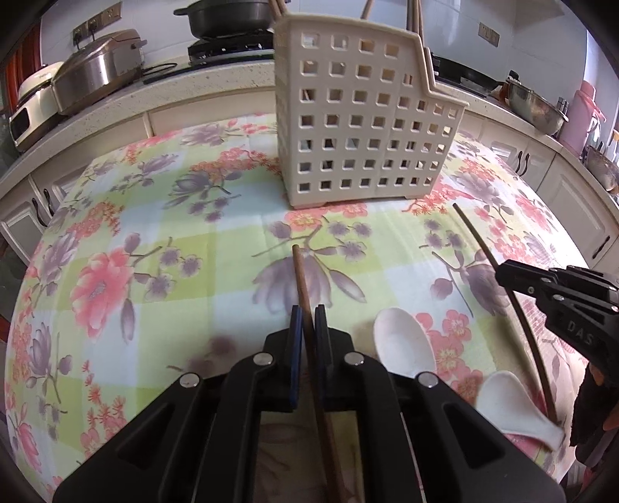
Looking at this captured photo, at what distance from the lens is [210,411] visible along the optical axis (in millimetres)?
61

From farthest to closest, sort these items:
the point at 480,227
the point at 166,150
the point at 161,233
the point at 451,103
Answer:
the point at 166,150 → the point at 480,227 → the point at 161,233 → the point at 451,103

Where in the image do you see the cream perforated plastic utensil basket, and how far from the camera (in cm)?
(360, 128), 14.3 cm

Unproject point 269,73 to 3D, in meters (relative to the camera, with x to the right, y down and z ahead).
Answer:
(-0.057, -0.268, 0.276)

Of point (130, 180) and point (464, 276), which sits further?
point (130, 180)

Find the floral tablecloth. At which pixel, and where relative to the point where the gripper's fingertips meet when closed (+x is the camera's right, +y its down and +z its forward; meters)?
[155,252], offset (-0.121, -0.037, 0.031)

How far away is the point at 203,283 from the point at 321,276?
0.08 meters

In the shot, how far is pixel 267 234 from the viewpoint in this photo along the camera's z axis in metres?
0.18

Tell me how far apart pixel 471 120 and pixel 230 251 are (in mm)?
591

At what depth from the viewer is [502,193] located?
0.825 ft

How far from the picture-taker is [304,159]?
0.511 ft

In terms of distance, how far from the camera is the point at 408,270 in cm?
16.0

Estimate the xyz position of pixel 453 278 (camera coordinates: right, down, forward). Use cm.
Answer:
(11.0, 1.8, 15.7)

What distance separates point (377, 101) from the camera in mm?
128

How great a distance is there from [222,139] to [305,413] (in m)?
0.32

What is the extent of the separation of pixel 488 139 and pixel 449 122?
1.744ft

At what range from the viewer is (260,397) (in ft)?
0.21

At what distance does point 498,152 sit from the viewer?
19.57 inches

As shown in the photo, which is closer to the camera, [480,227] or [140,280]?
[140,280]
